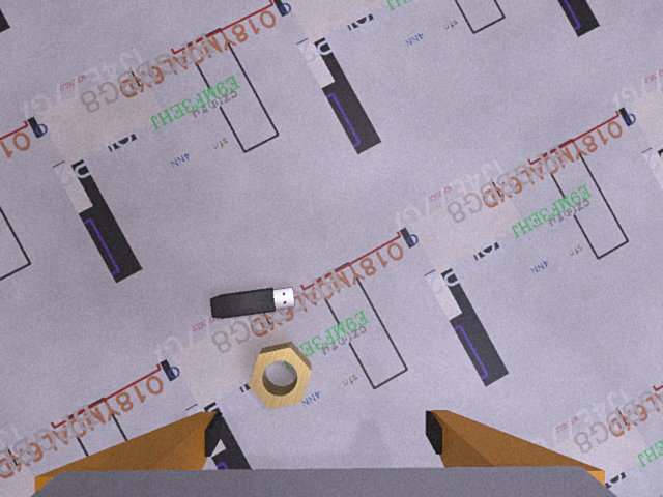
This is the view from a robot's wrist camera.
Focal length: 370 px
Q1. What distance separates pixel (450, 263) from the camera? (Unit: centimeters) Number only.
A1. 24.1

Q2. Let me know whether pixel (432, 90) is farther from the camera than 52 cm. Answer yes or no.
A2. No.

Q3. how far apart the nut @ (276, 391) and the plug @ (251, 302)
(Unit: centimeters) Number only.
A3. 5.5

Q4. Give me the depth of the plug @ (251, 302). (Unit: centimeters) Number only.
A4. 22.6

